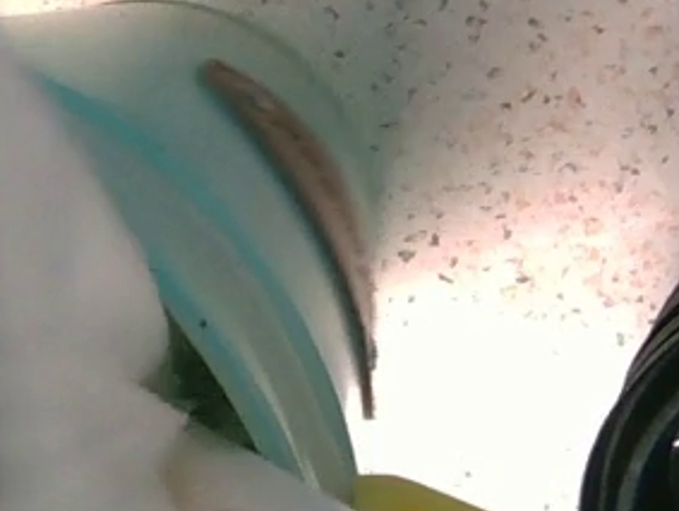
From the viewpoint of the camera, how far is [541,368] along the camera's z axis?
0.235 m

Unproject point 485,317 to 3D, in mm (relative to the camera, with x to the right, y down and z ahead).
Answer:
(36, 15, 239)

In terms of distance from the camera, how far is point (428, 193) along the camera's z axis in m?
0.237

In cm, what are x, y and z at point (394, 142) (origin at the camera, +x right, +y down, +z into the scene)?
(1.4, -2.9, 23.8)

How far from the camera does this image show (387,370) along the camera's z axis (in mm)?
259

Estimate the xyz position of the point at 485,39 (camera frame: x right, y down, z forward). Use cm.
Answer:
(3.4, -5.0, 21.7)

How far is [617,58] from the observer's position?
0.202 meters

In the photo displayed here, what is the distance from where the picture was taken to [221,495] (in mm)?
85

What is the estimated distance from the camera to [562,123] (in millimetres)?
213

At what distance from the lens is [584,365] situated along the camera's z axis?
0.751 ft

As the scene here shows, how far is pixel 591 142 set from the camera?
211 mm

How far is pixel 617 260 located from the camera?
216 mm
